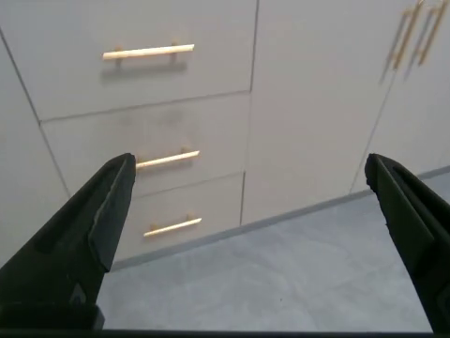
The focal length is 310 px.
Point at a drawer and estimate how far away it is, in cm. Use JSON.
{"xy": [61, 32], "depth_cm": 45.1}
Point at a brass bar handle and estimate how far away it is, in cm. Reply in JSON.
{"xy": [192, 221], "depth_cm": 80.1}
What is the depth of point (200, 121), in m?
0.64
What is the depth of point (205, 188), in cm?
76.8
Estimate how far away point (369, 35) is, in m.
0.69
